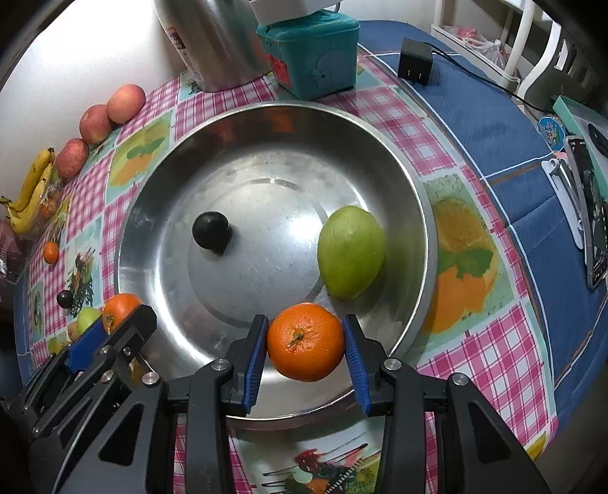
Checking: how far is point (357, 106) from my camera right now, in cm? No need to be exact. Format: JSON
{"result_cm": 19}
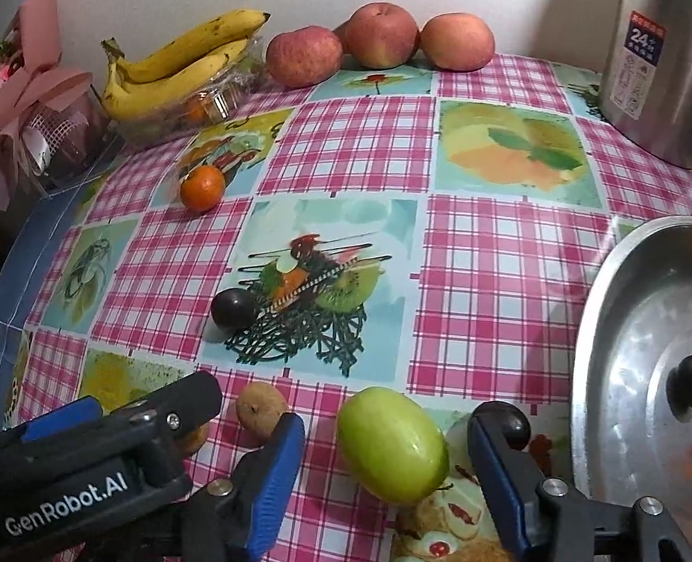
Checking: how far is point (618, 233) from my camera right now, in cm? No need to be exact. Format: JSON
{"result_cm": 17}
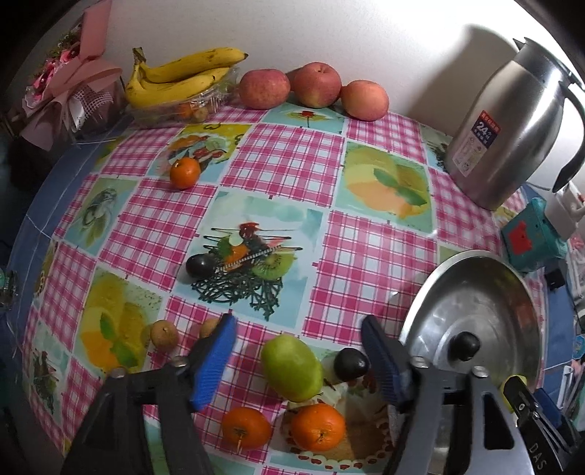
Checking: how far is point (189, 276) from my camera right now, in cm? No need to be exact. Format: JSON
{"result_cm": 19}
